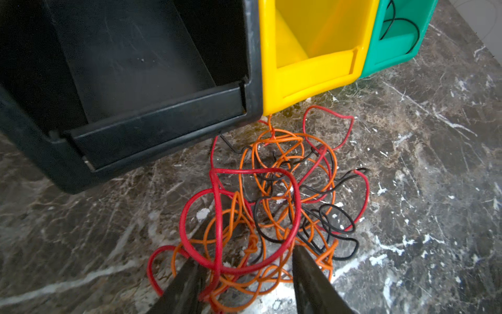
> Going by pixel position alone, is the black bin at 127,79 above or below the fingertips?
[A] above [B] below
[A] above
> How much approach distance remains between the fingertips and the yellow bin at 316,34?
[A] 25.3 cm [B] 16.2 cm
[B] 16.2 cm
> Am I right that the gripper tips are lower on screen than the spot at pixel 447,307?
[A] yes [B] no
[B] no
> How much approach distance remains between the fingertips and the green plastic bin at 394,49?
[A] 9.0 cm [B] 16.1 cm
[B] 16.1 cm
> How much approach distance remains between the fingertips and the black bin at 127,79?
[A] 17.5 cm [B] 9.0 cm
[B] 9.0 cm
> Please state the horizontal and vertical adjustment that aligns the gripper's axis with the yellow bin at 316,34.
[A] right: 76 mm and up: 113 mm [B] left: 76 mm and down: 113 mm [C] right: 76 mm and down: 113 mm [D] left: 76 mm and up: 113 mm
[A] right: 76 mm and up: 113 mm
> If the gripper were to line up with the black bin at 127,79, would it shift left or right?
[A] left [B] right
[A] left
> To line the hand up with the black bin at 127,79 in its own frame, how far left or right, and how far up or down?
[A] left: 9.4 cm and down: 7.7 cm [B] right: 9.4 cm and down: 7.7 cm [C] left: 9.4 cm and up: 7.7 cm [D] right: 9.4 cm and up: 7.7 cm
[C] left: 9.4 cm and up: 7.7 cm
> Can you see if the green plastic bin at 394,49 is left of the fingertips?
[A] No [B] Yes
[A] No
